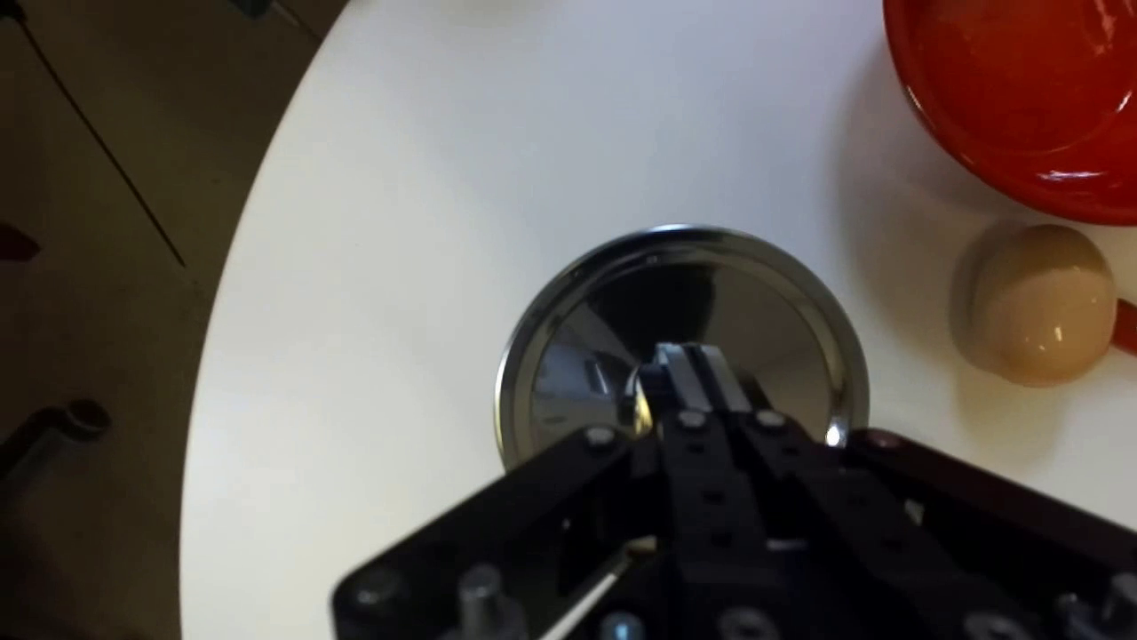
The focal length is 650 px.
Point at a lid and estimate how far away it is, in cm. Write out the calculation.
Pixel: (569, 382)
Edge pixels: (504, 353), (851, 328)
Apparent size = sqrt((851 - 504)**2 + (353 - 328)**2) = 348 px
Real size ~ 9.9 cm
Depth = focal length * real size / apparent size = 650 * 9.9 / 348 = 18.5 cm
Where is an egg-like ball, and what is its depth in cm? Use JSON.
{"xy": [1045, 308], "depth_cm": 23.1}
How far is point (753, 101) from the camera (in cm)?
28.3
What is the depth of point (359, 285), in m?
0.303
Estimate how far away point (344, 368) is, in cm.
30.4
